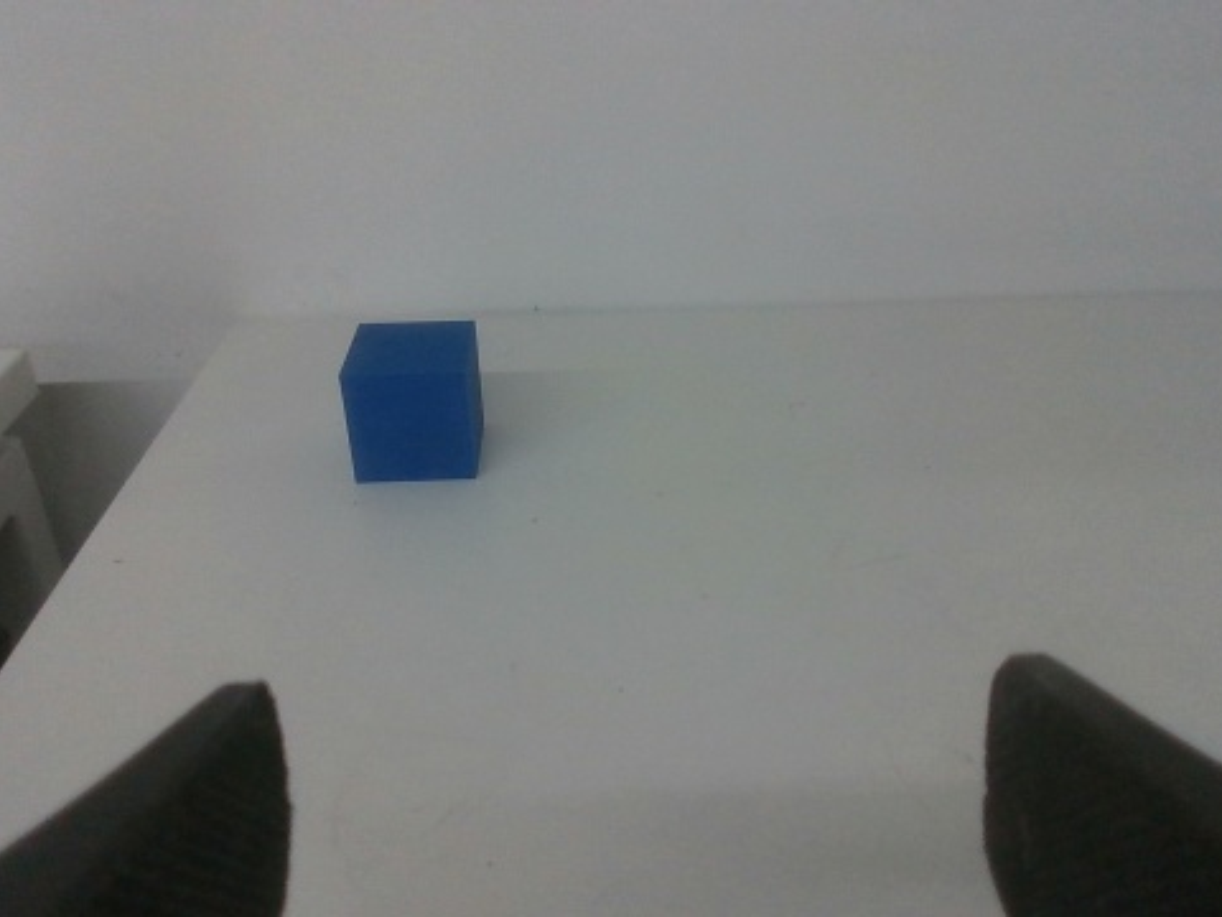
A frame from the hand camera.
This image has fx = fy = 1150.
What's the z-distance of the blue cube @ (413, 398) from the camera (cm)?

47.0

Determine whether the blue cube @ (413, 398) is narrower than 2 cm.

No.

